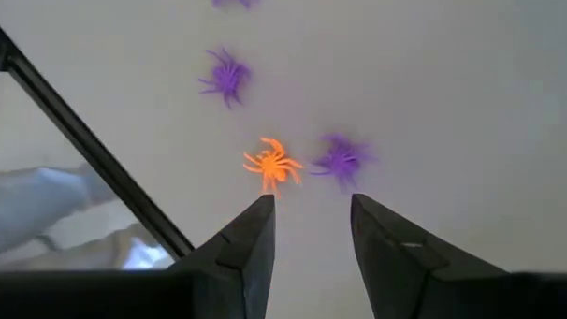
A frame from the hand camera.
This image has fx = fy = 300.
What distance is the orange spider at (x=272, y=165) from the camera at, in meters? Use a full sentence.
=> The camera sees the orange spider at (x=272, y=165) at a depth of 0.178 meters.
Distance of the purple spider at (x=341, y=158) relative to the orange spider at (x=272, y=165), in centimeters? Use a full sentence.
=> Going straight from the orange spider at (x=272, y=165) to the purple spider at (x=341, y=158) covers 4.0 centimeters.
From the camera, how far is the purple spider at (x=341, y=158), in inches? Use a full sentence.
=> The distance between the lens and the purple spider at (x=341, y=158) is 6.4 inches.
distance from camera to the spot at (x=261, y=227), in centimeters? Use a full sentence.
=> The spot at (x=261, y=227) appears at a camera distance of 7.5 centimeters.
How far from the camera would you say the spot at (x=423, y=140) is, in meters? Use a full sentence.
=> The depth of the spot at (x=423, y=140) is 0.147 meters.
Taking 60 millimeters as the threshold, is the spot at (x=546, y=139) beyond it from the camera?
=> yes
